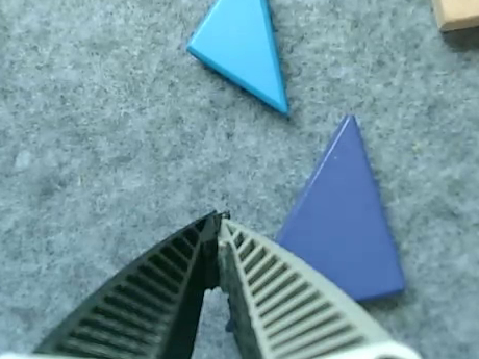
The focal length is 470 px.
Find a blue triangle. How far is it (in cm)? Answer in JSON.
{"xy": [232, 41], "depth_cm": 12.8}
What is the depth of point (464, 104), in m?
0.124
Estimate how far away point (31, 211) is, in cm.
14.7
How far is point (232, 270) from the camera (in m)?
0.106
